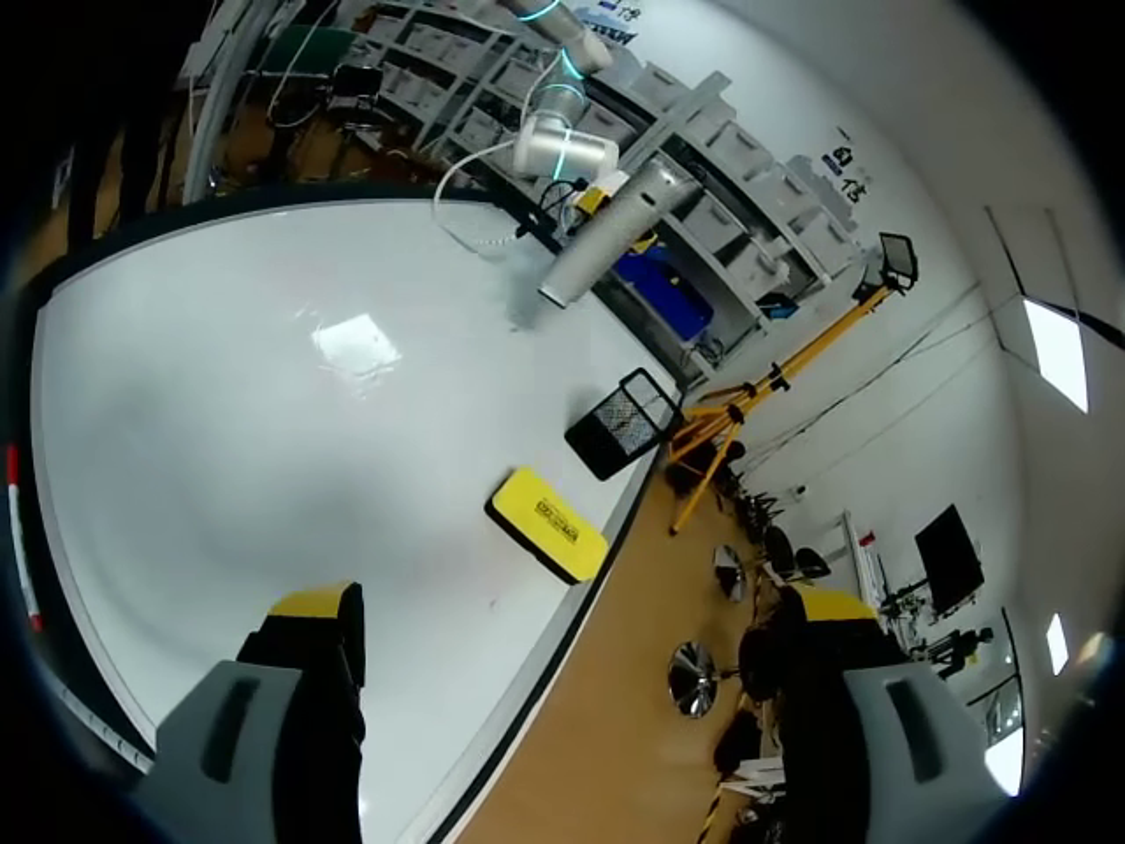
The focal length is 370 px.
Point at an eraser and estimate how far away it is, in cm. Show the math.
Pixel: (547, 523)
Edge pixels: (499, 483), (597, 570)
Size in pixels = sqrt((597 - 499)^2 + (570 - 483)^2) = 131 px
Real size ≈ 11.3 cm
Depth = focal length * real size / size in pixels = 370 * 11.3 / 131 = 31.9 cm
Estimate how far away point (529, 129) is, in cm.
38.4
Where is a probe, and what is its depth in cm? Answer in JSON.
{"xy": [605, 236], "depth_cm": 31.9}
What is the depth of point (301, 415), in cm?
23.1
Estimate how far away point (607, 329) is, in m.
0.672
